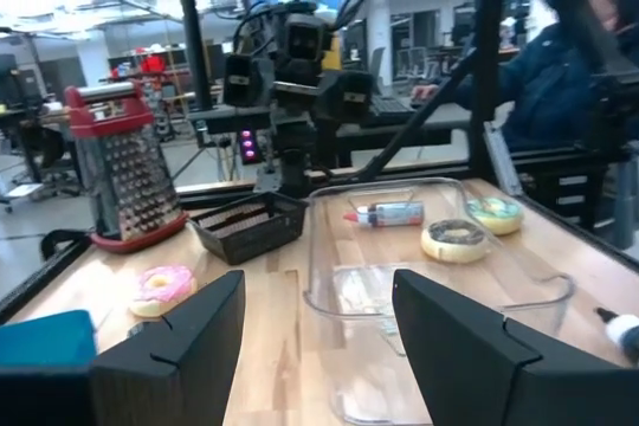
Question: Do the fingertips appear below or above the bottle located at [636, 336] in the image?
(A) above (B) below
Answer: (A) above

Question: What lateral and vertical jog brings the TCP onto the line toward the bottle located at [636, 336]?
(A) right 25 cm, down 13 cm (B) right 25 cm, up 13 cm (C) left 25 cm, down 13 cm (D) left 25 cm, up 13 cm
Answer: (A) right 25 cm, down 13 cm

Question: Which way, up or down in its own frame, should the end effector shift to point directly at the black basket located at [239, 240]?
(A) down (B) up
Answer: (A) down

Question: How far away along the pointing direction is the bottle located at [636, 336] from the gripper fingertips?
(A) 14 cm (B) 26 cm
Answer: (A) 14 cm

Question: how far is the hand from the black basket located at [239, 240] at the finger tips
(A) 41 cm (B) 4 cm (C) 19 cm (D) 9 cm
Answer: (A) 41 cm

